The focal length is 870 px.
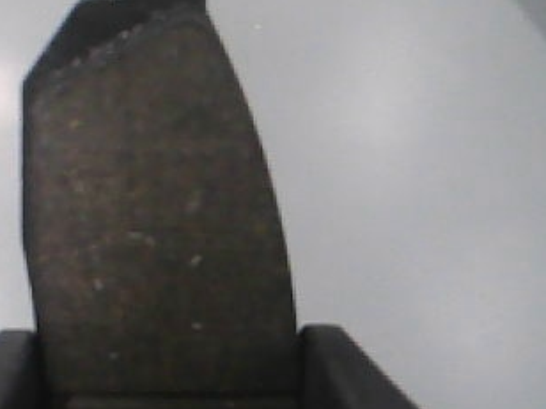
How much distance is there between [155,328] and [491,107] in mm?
2084

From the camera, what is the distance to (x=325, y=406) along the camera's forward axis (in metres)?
0.111

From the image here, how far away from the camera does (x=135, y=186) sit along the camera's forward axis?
0.386 feet

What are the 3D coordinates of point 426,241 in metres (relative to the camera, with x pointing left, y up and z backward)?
(-0.287, -0.070, -1.707)

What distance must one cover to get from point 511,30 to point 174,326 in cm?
246.7

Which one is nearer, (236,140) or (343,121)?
(236,140)

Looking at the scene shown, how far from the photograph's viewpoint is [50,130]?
11.7 centimetres

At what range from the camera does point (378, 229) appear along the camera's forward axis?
1724 millimetres

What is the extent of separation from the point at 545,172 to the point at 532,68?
1.532 ft

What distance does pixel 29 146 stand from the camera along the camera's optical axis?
118 mm

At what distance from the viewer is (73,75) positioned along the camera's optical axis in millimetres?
118

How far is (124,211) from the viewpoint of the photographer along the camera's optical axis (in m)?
0.117

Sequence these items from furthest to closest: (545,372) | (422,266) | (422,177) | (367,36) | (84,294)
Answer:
(367,36) > (422,177) > (422,266) > (545,372) > (84,294)

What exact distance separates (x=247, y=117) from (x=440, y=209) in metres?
1.700

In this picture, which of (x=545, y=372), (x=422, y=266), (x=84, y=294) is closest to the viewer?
(x=84, y=294)

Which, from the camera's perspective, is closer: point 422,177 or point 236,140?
point 236,140

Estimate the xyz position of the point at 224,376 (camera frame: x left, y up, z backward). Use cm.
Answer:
(0.7, -2.3, -11.8)

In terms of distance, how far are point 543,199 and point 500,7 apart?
2.952ft

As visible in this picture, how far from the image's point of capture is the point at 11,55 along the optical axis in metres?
2.144

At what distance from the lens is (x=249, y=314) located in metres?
0.119

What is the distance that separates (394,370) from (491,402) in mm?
150

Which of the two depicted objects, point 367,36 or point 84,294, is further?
point 367,36

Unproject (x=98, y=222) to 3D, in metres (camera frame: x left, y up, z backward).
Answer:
(0.024, -0.002, -0.117)
